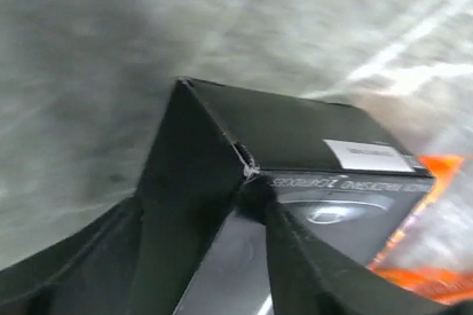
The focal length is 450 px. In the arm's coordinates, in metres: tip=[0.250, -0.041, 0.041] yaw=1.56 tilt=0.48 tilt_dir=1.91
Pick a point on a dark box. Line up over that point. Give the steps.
Dark box: at (235, 148)
Spot straight below the gripper: (201, 209)
Error right in the picture ≈ 0.010 m
Error up in the picture ≈ 0.027 m
Picture right, in the arm's axes = (cos(yaw), sin(yaw)) = (cos(1.56), sin(1.56)) = (0.011, 1.000)
Picture up, in the arm's axes = (-sin(yaw), cos(yaw)) = (-1.000, 0.011)
Move = error right × picture right + error up × picture up = 0.010 × (0.011, 1.000) + 0.027 × (-1.000, 0.011) = (-0.027, 0.010) m
Goal = tip + move = (0.250, -0.041) + (-0.027, 0.010) = (0.223, -0.031) m
Distance to move = √((-0.027)² + 0.010²) = 0.029 m
Lined up already (within 0.02 m)? 0.029 ≥ 0.02, so no
